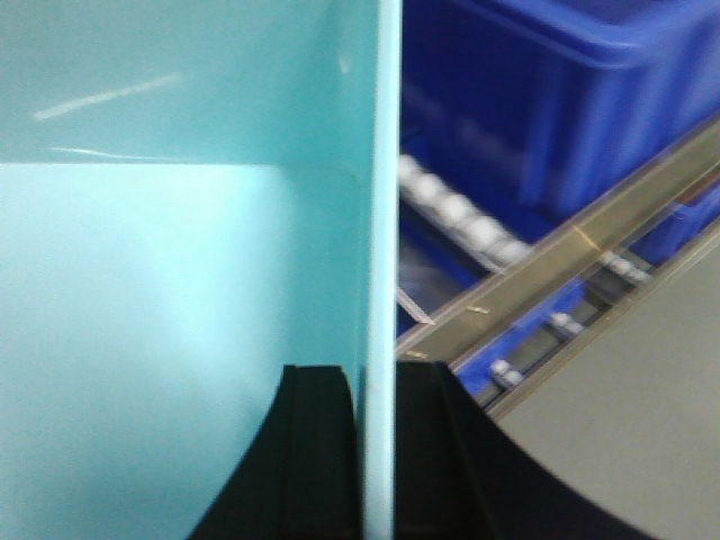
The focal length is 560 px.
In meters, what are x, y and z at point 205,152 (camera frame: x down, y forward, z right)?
(-0.043, 0.240, -0.067)

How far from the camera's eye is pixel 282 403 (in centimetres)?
9.7

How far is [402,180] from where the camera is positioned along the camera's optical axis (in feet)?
1.785

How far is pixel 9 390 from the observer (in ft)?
0.661

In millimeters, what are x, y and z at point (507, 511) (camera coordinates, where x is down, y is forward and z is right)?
(33, 72, 19)

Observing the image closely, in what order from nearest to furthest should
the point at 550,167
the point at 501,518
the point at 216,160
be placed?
the point at 501,518
the point at 216,160
the point at 550,167

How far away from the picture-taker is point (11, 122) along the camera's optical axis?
0.740 feet

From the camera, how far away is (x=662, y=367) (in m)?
1.190

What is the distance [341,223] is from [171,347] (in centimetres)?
8.5

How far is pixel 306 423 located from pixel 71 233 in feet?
0.593

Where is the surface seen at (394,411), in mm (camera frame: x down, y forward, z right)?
(26, 89, 5)

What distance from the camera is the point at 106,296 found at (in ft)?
0.723

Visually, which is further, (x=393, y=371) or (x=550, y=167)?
(x=550, y=167)

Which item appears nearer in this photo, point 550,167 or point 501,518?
point 501,518

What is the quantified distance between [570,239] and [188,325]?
33.5 centimetres

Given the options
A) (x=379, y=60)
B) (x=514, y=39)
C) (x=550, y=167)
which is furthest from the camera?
(x=550, y=167)

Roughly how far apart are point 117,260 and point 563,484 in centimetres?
19.8

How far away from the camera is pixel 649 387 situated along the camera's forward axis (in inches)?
46.20

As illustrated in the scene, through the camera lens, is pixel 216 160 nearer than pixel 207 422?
No

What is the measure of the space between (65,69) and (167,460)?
154 mm

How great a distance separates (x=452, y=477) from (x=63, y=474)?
16.2cm

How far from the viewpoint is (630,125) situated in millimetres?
395

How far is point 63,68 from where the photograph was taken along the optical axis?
0.718ft
